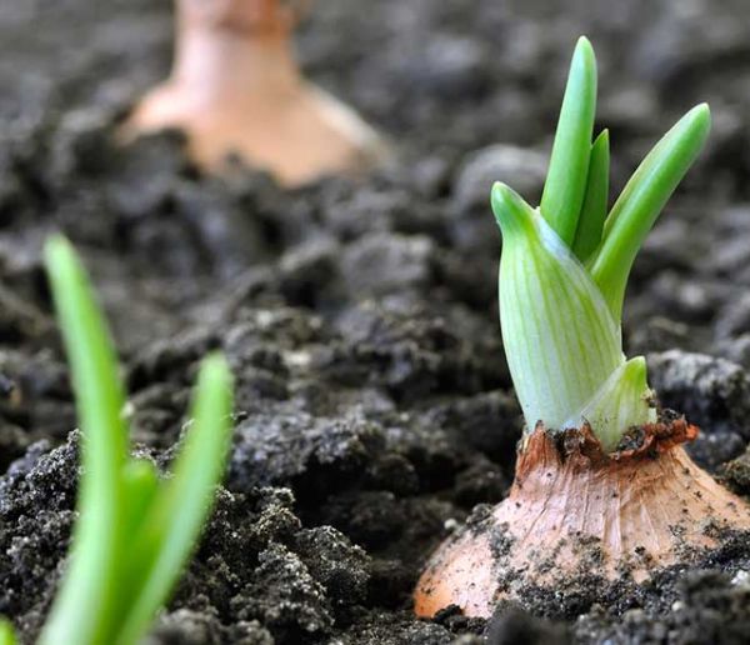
| the pointed leaf tip at 573,144 size along longest axis | 3 centimeters. |
